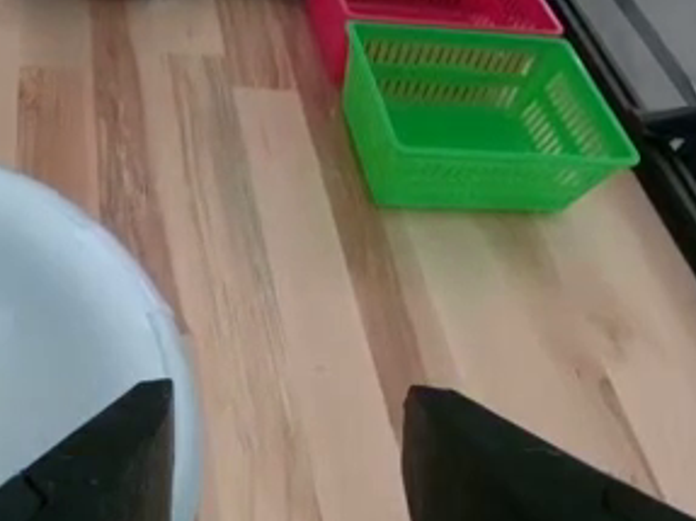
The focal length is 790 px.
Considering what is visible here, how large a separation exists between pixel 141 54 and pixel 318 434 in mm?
274

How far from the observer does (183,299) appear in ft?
1.263

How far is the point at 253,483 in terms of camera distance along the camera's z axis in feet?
1.109

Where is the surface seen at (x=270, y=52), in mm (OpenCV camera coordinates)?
(-54, -140, 531)

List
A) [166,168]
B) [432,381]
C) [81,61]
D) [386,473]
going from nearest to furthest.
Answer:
[386,473] → [432,381] → [166,168] → [81,61]

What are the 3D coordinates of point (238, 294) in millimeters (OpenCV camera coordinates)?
(-57, 17, 399)

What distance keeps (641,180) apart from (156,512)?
0.531 meters

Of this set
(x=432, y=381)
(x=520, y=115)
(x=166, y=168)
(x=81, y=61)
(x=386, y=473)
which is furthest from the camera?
(x=520, y=115)

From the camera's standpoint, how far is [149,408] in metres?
0.092

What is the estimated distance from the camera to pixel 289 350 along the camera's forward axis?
1.272 ft

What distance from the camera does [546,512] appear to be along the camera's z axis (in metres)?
0.072

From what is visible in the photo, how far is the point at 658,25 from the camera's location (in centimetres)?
270.2

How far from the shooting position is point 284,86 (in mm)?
514

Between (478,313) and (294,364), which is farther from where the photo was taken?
(478,313)

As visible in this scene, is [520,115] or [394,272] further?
[520,115]

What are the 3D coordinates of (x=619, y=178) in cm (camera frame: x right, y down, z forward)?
(17.6, -5.4, 55.9)

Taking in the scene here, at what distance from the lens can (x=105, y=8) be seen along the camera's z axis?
1.664ft

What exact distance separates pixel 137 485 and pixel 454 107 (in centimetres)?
49.8

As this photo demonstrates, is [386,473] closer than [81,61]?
Yes

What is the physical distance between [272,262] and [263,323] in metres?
0.041

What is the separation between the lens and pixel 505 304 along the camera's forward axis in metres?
0.454

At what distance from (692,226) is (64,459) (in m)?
0.514

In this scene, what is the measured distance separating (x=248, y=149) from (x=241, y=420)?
0.589 ft
